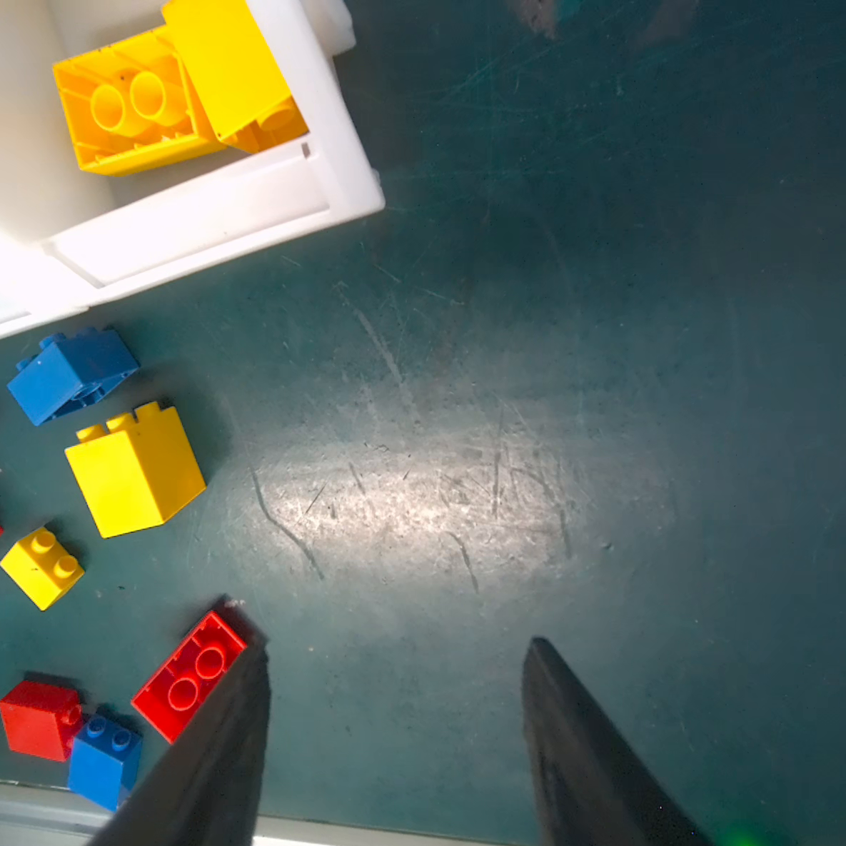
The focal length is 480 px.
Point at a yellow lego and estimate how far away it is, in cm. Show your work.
Pixel: (133, 462)
Edges: (115, 418), (158, 524)
Span in pixels = √((158 - 115)² + (524 - 418)²) = 114 px
True span ≈ 4.4 cm
Depth = focal length · true span / span in pixels = 480 · 4.4 / 114 = 18.5 cm
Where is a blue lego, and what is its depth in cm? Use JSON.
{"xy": [66, 379], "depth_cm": 18.6}
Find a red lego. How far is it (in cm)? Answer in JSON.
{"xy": [190, 673], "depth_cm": 22.8}
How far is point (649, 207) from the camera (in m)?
0.16
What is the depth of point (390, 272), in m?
0.18
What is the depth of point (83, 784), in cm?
26.9
